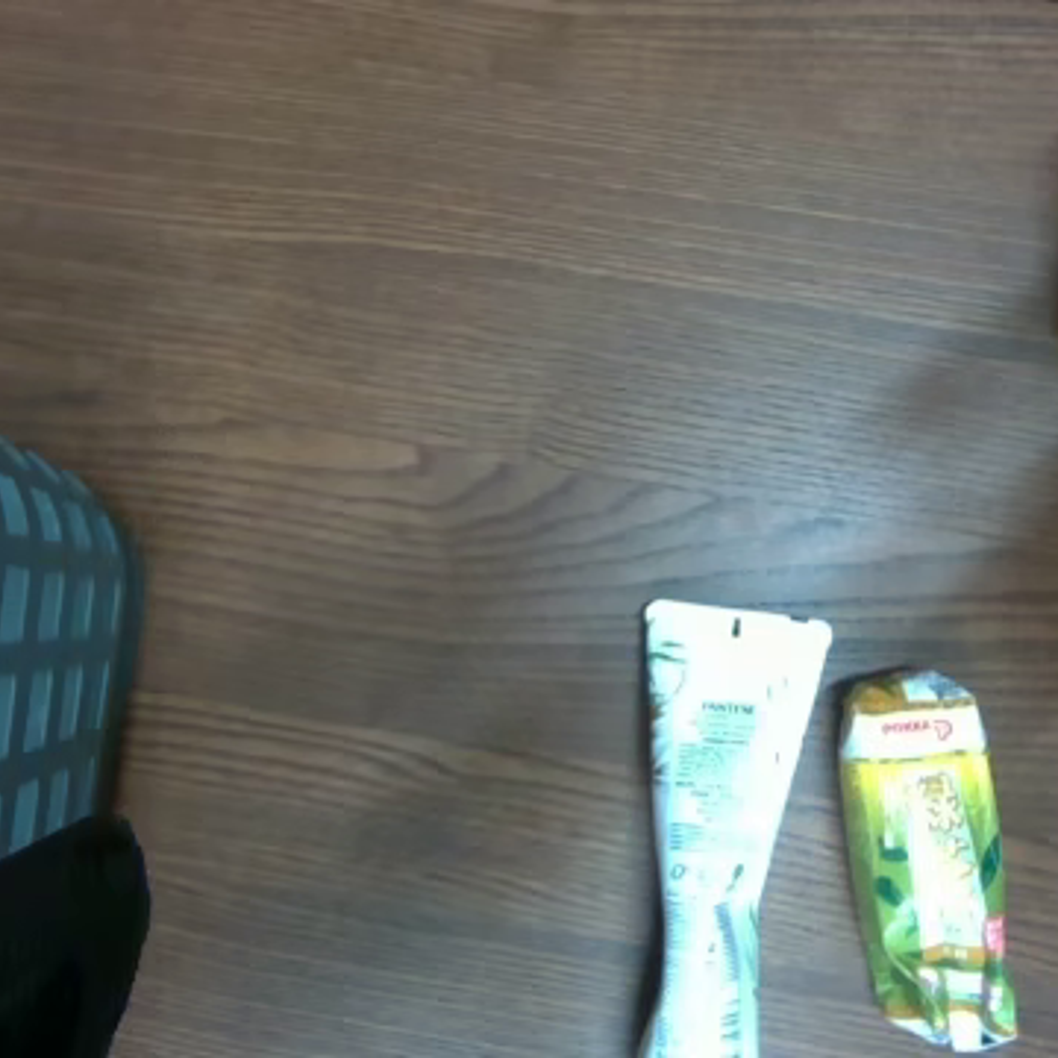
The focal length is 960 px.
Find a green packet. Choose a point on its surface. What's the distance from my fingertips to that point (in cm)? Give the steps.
Where the fingertips would meet: pixel (621, 871), depth ≈ 9.5 cm
Green packet: pixel (915, 768), depth ≈ 36.8 cm
Ahead = object depth − fingertip depth = 36.8 − 9.5 = 27.3 cm
Right of the fingertips ≈ 11.0 cm
Down from the fingertips ≈ 5.7 cm
Distance = √(ahead² + right² + down²) = √(27.3² + 11.0² + 5.7²) = 30.0 cm
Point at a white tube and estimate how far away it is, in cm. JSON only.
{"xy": [733, 659], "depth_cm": 39.4}
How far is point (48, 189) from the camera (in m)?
0.43
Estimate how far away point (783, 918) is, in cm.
40.2
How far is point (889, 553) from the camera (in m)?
0.42
